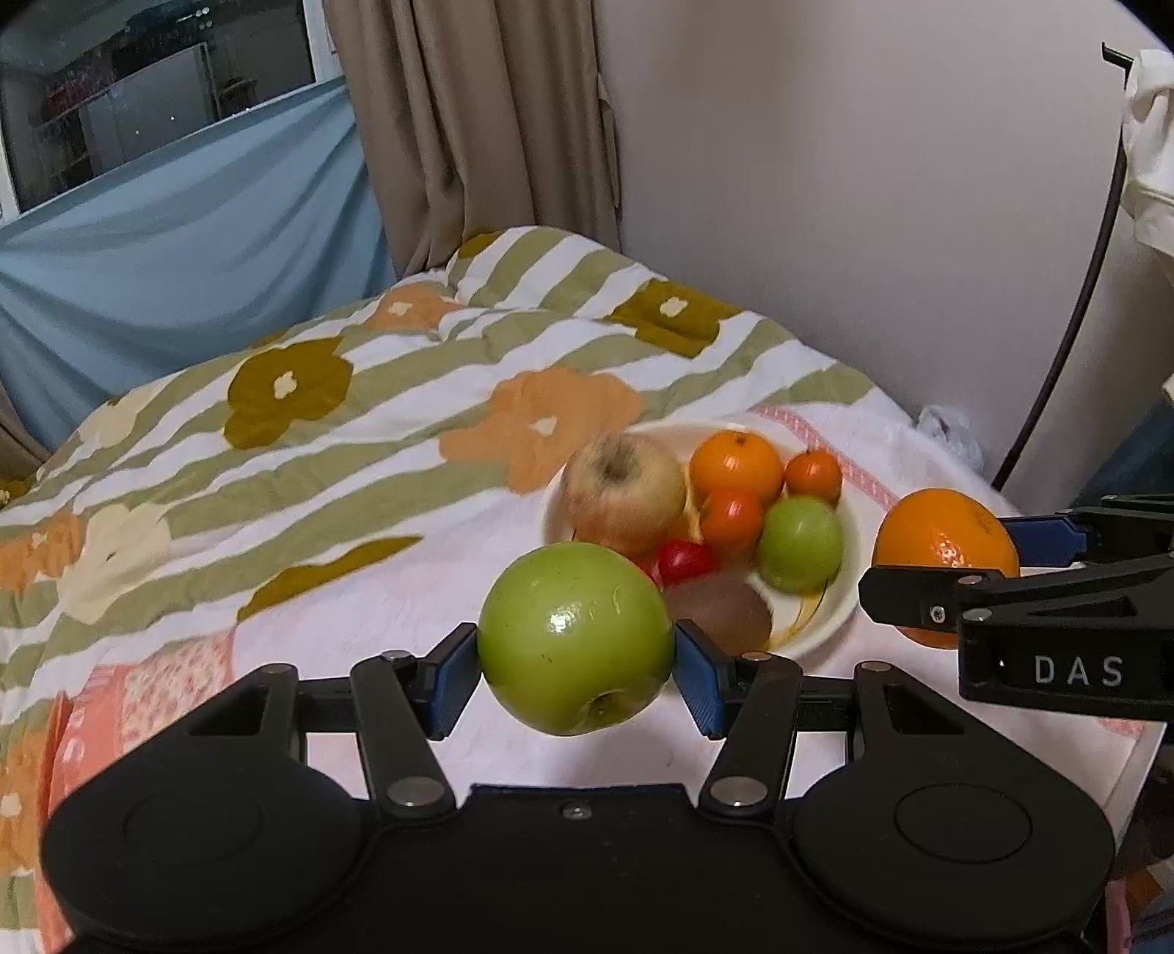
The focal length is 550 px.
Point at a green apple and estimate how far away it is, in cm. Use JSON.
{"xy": [572, 630], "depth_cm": 12.4}
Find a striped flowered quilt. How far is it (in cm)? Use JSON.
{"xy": [246, 478], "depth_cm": 69.9}
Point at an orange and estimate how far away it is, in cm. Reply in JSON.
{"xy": [935, 528], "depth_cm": 14.7}
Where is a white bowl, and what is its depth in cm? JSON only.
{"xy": [808, 627], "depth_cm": 27.3}
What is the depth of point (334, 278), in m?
1.263
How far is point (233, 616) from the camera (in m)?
0.566
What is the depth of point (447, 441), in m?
0.732
